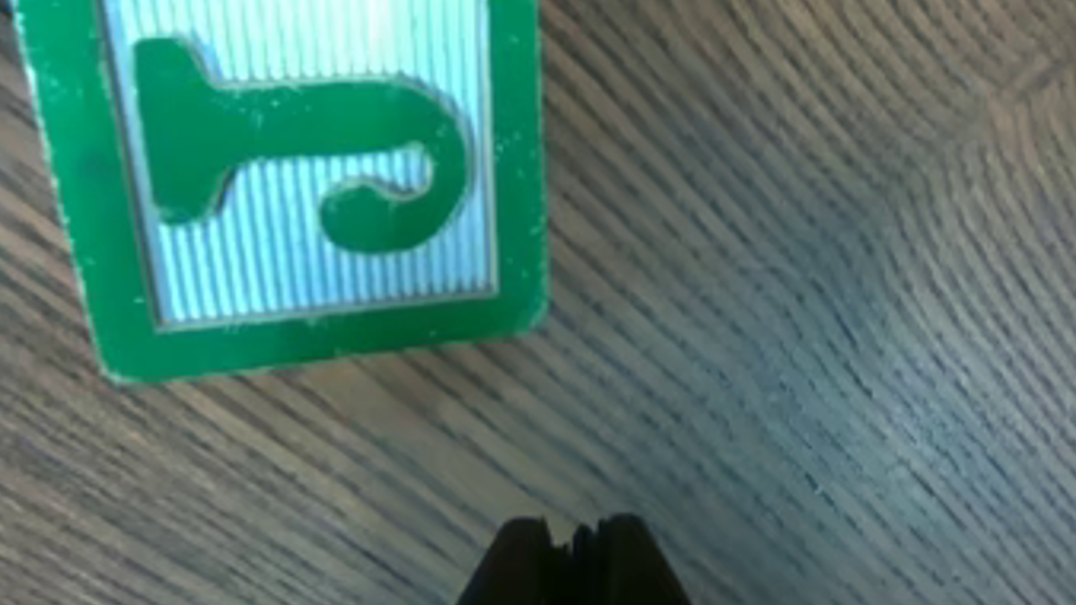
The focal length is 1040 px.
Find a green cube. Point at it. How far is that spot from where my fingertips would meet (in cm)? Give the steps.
Where the fingertips would meet: at (572, 570), depth ≈ 9.5 cm
Green cube: at (278, 14), depth ≈ 6.1 cm
Ahead = object depth − fingertip depth = 6.1 − 9.5 = -3.4 cm
Right of the fingertips ≈ -1.7 cm
Down from the fingertips ≈ -4.5 cm
Total distance = √(ahead² + right² + down²) = √((-3.4)² + (-1.7)² + (-4.5)²) = 5.9 cm
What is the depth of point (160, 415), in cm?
10.1
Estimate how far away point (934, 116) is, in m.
0.109
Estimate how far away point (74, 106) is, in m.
0.060
